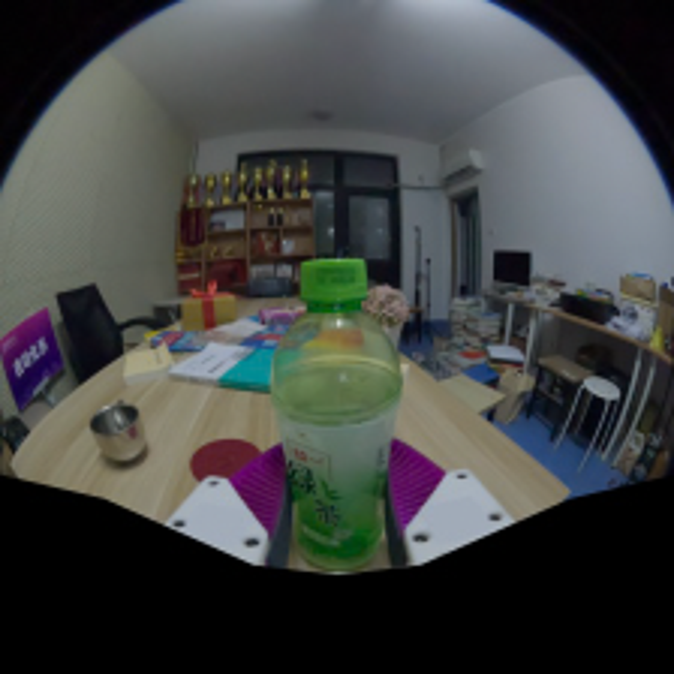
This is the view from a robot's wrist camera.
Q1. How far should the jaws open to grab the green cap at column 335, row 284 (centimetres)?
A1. Around 2.4 centimetres across.

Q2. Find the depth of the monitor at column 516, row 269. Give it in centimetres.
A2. About 203.1 centimetres.

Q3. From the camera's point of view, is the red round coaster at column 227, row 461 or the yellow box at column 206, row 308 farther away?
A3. The yellow box.

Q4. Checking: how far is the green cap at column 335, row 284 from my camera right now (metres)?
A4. Roughly 0.096 metres.

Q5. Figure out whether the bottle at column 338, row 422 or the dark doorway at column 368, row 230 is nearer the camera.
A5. The bottle.

